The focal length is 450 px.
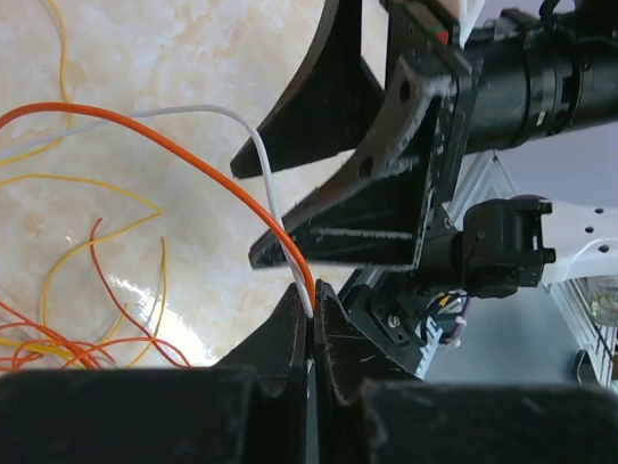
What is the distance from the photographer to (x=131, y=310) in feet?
0.996

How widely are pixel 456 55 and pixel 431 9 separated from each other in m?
0.037

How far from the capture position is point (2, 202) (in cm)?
26.6

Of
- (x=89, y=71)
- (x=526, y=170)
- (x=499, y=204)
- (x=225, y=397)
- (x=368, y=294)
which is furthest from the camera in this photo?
(x=526, y=170)

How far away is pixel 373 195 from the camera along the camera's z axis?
0.628ft

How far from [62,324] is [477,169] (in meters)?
0.589

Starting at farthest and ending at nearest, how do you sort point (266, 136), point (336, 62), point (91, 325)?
point (91, 325) > point (266, 136) > point (336, 62)

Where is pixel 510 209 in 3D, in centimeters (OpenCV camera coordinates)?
(18.7, -2.1, 41.0)

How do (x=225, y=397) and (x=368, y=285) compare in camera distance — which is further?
(x=368, y=285)

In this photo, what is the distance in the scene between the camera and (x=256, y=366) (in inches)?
3.10

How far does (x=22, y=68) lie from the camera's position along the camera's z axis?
0.947 feet

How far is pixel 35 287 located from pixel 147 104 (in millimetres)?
157

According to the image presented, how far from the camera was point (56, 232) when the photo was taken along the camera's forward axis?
0.283 metres

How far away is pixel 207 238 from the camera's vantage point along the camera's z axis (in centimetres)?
35.4

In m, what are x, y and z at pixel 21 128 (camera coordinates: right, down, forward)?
(-0.184, -0.066, 0.281)

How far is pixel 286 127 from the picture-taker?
0.247 metres

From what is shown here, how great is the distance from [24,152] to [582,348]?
2.954 feet

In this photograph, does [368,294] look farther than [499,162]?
No

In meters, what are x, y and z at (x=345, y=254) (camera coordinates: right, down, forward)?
(0.018, 0.011, 0.214)

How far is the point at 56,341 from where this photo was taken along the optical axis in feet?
0.883

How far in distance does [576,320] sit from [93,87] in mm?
857

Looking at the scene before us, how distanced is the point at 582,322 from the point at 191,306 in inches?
30.97

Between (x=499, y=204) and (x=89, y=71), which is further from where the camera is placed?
(x=499, y=204)
